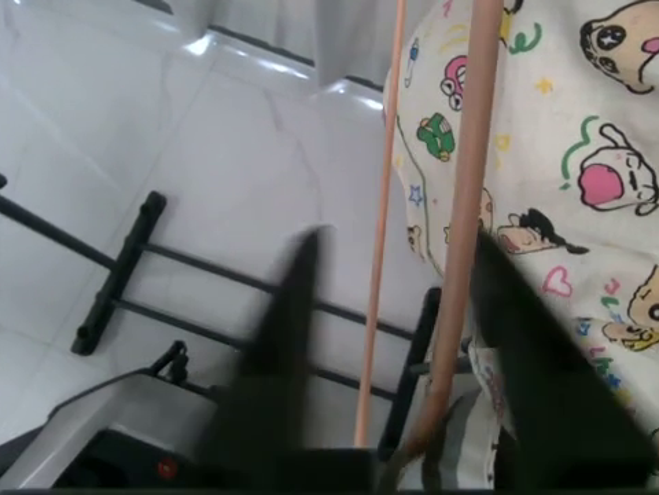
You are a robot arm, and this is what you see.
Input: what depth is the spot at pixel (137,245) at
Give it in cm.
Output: The camera is 107.7 cm from the spot at pixel (137,245).
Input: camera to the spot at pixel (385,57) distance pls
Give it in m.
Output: I'd estimate 1.127 m.
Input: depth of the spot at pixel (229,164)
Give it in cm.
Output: Its depth is about 115.7 cm.
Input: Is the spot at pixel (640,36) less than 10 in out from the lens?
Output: Yep.
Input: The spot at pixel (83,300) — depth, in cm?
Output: 105.7 cm.
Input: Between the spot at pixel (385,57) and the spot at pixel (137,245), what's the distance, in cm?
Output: 76.2 cm
